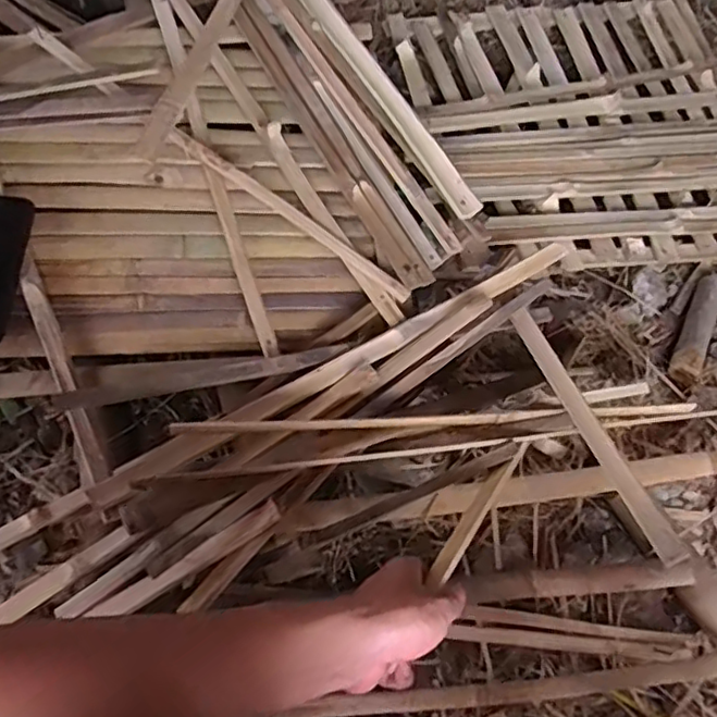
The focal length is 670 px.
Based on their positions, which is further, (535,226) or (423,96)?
(423,96)

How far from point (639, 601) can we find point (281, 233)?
1.820 ft

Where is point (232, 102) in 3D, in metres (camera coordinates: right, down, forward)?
(-0.156, -0.318, 0.836)

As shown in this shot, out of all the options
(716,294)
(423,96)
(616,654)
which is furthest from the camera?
(423,96)

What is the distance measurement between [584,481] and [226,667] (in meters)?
0.46

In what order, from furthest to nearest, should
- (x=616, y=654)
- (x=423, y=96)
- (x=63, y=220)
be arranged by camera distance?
(x=423, y=96) > (x=63, y=220) > (x=616, y=654)

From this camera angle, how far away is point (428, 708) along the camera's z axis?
639 mm

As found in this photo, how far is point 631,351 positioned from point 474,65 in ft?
1.66

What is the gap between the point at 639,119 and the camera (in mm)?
951

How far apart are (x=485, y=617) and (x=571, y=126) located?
0.67 meters

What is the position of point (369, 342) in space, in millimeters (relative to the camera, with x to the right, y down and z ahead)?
(12, -17, 693)

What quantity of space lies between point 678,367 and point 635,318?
8.3 cm

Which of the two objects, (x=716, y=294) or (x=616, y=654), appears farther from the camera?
(x=716, y=294)

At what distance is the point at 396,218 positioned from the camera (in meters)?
0.77

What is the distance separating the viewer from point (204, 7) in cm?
87.7

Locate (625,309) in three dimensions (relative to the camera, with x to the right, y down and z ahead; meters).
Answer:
(0.342, -0.063, 0.845)

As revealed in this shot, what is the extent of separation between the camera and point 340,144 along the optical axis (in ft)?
2.65

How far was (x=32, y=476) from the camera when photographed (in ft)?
2.34

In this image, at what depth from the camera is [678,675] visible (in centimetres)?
64.0

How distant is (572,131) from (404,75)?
0.841 feet

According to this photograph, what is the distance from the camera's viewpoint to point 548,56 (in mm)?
1001

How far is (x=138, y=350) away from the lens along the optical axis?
70.3 cm

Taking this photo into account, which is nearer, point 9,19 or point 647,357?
point 647,357
